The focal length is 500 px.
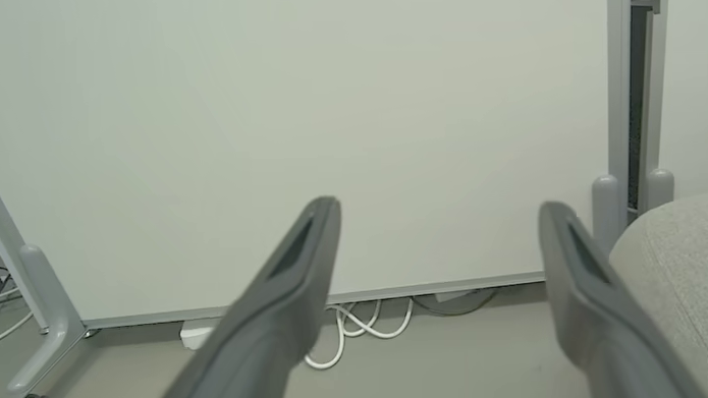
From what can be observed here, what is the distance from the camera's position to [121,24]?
0.729m

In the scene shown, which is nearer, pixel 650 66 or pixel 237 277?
pixel 650 66

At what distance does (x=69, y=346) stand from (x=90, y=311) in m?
0.065

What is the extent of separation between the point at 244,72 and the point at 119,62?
0.582 ft

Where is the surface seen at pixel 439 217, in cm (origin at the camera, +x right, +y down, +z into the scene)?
(13.4, 2.9, 77.4)

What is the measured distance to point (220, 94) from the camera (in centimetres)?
74.8

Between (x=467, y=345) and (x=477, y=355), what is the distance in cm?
2.7

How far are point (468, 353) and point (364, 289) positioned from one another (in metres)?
0.204

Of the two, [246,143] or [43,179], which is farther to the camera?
[43,179]

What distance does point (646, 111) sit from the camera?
0.642 meters

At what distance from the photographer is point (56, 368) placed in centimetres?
100.9

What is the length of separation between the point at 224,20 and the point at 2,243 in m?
0.577

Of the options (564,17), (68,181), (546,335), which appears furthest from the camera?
(68,181)

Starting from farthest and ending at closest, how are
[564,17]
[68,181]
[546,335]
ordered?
[68,181], [546,335], [564,17]

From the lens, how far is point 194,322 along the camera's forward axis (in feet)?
3.276

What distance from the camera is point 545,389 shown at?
68.1 centimetres

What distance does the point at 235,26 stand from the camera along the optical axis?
2.295ft

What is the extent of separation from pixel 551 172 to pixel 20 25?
776 mm

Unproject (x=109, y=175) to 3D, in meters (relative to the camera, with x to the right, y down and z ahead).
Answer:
(-0.374, -0.037, 0.845)

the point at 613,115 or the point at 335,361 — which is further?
the point at 335,361

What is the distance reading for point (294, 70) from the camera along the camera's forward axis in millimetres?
711

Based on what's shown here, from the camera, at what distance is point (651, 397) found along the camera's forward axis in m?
0.058

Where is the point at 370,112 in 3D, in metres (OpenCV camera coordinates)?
(0.024, -0.123, 0.718)
